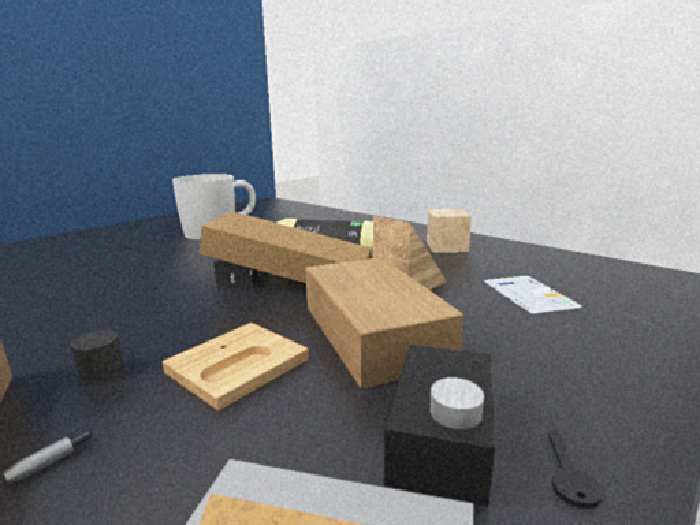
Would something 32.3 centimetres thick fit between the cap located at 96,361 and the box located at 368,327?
No

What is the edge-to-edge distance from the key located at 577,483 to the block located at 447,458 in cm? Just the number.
3.0

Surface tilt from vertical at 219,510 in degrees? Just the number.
61

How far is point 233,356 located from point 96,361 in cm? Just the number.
9.0

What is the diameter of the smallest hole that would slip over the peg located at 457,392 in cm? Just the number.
2.5

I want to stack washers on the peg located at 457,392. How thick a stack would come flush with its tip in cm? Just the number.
1.1

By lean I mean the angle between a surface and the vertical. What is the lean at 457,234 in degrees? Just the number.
0

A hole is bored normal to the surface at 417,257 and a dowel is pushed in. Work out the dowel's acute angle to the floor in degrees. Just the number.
0

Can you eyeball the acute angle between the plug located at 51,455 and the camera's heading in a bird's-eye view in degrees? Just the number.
37

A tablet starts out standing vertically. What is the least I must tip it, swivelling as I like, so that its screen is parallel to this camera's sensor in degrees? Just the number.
19

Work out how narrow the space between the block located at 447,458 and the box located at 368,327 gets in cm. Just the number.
1.2

